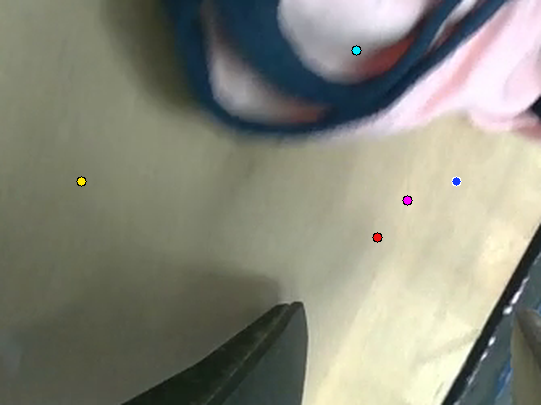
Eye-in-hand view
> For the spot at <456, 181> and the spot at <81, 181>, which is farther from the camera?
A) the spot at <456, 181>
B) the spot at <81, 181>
A)
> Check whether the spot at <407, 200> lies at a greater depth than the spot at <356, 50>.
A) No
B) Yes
B)
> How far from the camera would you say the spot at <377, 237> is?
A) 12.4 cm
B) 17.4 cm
B)
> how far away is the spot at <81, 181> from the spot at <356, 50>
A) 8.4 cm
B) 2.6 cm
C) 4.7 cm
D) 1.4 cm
C)
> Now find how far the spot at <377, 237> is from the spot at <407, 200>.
1.2 cm.
